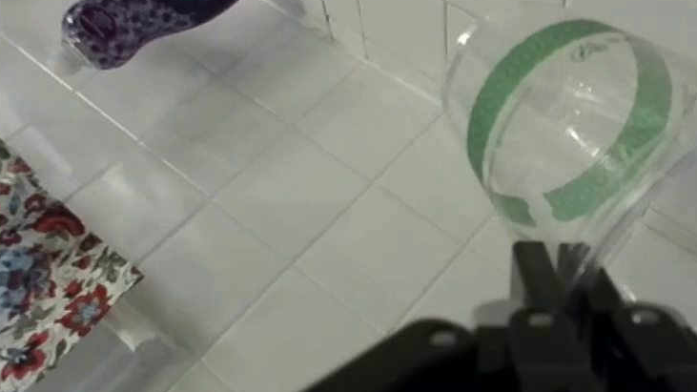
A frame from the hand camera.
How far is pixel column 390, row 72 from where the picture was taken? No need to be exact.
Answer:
Its depth is about 76 cm.
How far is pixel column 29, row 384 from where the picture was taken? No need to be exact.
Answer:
Its depth is about 57 cm.
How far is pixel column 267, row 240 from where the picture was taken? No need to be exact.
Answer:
Its depth is about 67 cm.
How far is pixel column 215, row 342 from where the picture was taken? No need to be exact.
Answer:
Its depth is about 62 cm.
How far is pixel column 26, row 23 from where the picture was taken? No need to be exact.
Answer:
Its depth is about 90 cm.
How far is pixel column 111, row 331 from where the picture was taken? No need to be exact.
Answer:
Its depth is about 60 cm.
